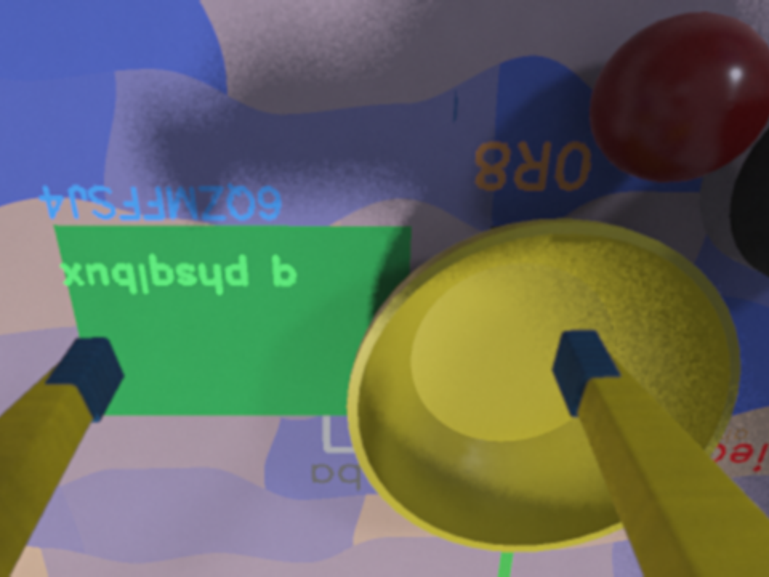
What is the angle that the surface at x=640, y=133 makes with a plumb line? 39 deg.
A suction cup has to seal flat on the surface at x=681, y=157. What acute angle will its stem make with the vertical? 40 deg.
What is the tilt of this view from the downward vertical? 22 deg.
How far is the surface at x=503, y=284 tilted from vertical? 90 deg.
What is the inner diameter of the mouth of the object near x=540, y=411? 11 cm.
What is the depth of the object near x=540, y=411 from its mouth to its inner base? 3 cm.
